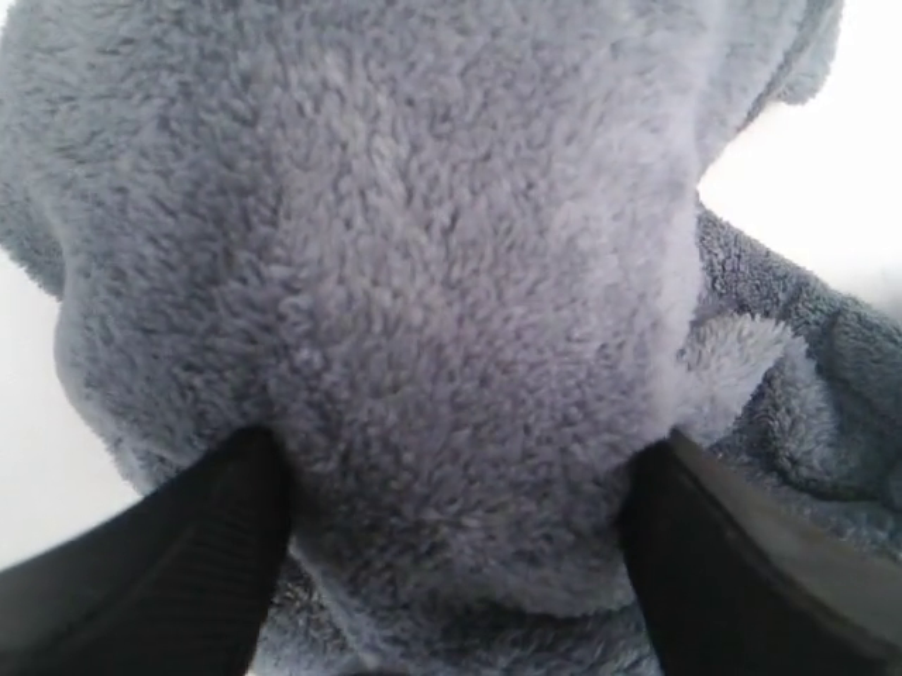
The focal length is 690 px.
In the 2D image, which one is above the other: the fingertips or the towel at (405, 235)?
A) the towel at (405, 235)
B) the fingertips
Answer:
A
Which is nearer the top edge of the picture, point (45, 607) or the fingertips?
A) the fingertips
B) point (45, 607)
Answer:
A
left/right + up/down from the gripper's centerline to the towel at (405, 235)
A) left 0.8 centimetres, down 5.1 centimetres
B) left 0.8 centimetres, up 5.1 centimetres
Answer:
B
